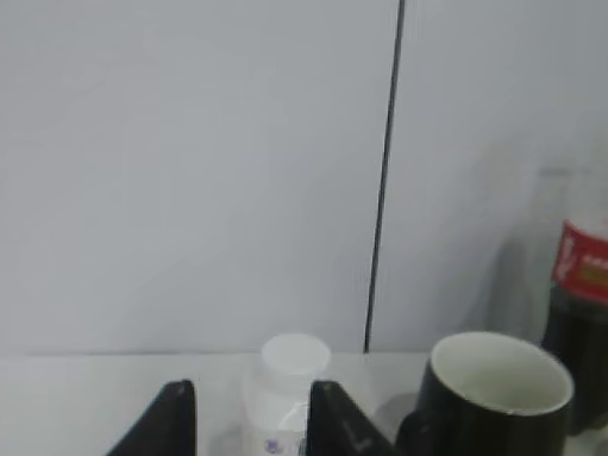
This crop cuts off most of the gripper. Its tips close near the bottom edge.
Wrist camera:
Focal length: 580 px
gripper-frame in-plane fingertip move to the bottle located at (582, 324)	Right 22.6 centimetres; down 10.2 centimetres
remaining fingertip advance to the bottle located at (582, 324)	25.6 centimetres
